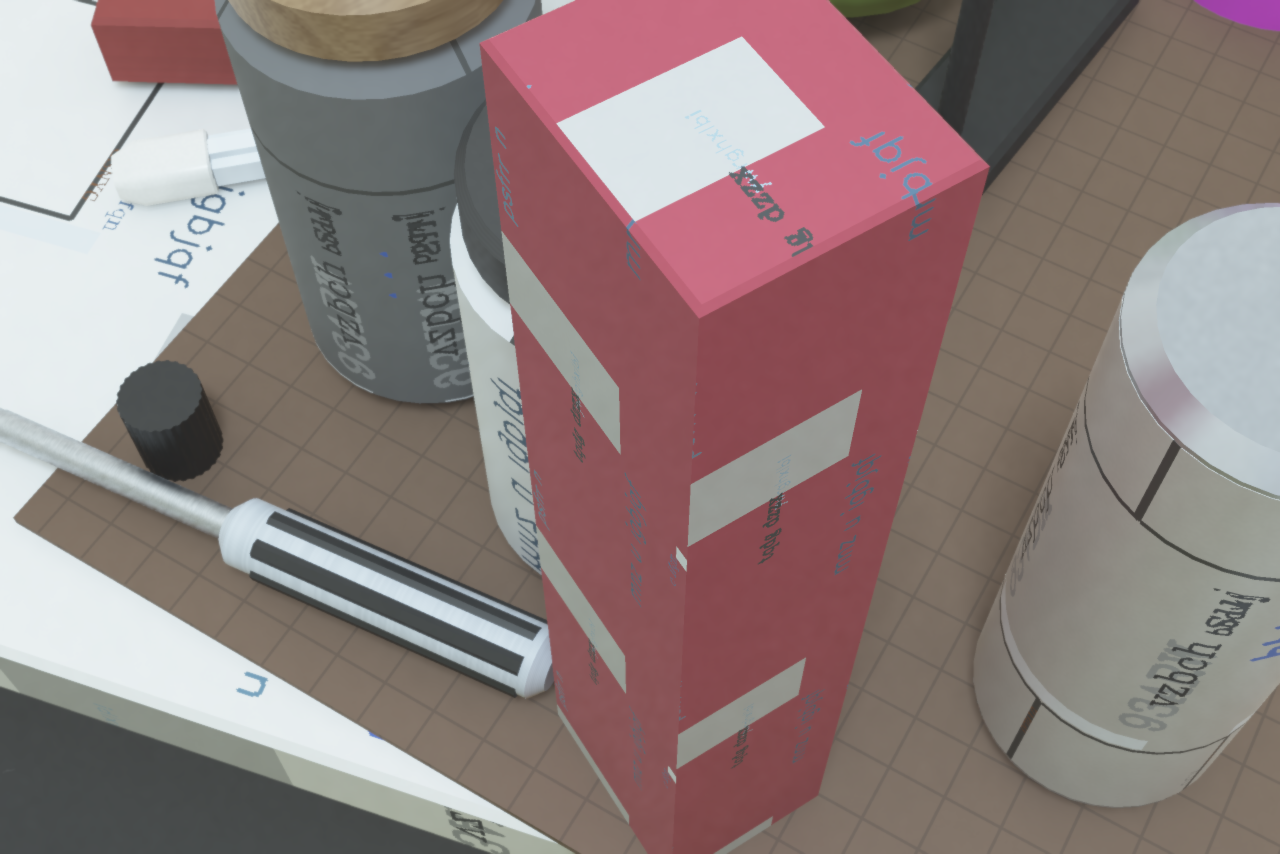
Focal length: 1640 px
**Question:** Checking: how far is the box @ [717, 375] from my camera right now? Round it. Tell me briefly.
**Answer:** Estimated at 7 inches.

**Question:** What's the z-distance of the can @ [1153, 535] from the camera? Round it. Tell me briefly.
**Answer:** Maybe 10 inches.

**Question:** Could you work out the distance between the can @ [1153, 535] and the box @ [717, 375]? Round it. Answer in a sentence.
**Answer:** My estimate is 4 inches.

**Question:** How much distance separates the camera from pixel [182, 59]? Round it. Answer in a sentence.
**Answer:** It's about 17 inches away.

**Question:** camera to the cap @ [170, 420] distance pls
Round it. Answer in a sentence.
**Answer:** It's roughly 14 inches from the lens.

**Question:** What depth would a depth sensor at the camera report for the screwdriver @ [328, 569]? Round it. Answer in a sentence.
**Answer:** It's 14 inches away.

